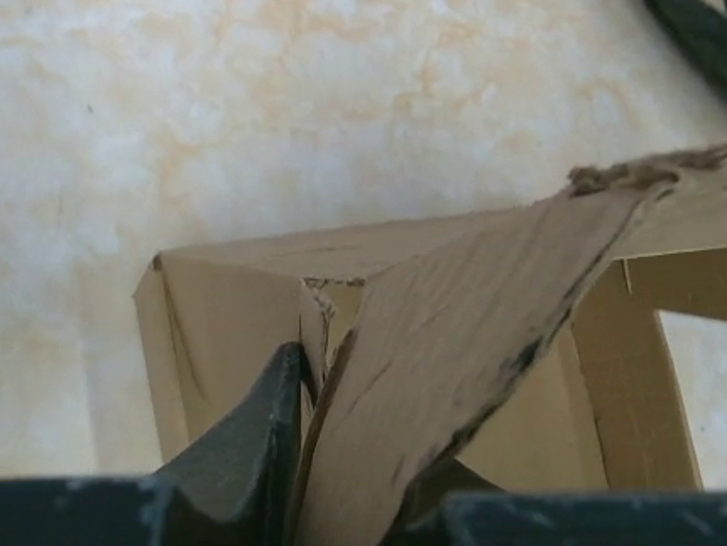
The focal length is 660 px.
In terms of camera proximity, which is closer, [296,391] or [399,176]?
[296,391]

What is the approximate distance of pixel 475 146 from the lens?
420 mm

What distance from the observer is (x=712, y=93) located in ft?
1.742

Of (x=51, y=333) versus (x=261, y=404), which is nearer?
(x=261, y=404)

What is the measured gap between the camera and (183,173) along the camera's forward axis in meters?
0.335

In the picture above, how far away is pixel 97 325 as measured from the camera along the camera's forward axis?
0.301 metres

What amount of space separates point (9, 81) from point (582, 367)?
334mm

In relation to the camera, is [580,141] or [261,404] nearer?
[261,404]

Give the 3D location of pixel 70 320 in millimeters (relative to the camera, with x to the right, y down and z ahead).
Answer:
(-136, 22, 297)

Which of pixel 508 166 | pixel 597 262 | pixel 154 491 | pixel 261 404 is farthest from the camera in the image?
pixel 508 166

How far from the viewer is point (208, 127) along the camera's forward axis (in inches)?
13.66

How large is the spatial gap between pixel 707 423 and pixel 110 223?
39.8cm

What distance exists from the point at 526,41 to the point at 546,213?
0.413 m

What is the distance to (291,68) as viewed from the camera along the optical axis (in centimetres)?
37.6

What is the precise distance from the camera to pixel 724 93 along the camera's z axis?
1.761 ft

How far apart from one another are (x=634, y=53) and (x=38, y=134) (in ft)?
1.375

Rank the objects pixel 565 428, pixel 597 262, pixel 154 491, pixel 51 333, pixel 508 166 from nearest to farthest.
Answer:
pixel 154 491 → pixel 597 262 → pixel 51 333 → pixel 565 428 → pixel 508 166

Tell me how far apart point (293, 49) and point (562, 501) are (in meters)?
0.376

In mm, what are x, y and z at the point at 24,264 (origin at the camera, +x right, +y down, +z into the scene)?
(-156, -4, 293)

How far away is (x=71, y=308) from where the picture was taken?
0.298 m

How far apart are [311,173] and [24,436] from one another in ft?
0.642

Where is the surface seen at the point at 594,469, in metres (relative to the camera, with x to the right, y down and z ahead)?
(0.128, 0.109, 0.372)

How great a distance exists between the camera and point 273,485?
0.275ft
